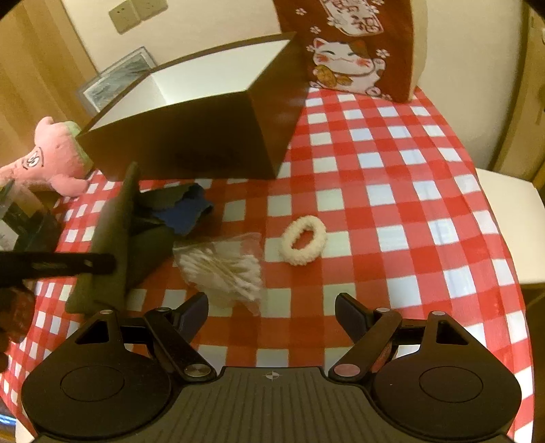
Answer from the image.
Say the depth of the cream scrunchie.
=> 244 millimeters
Say the depth of the cat-print cushion.
=> 303 millimeters
The cream scrunchie — how wide is it in reality?
=> 43 millimeters
